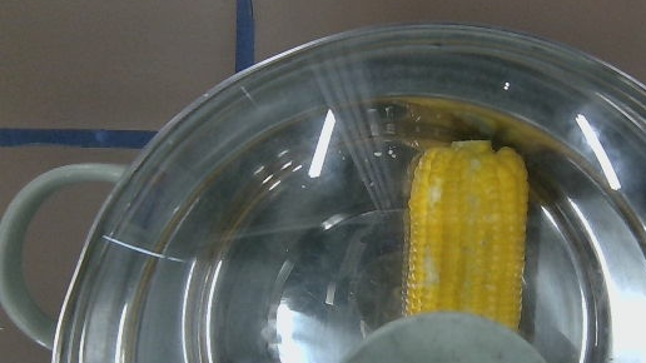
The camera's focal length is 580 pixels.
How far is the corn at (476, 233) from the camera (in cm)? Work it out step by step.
Actual span ≈ 4.9 cm
Edges: (409, 229), (525, 236)
Span in the image = sqrt((525 - 409)^2 + (236 - 229)^2) = 116 px
Distance from the camera = focal length * actual span / span in the image = 580 * 4.9 / 116 = 24.5 cm
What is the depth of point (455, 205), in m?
0.23
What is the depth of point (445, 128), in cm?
23.3
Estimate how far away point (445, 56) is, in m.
0.20
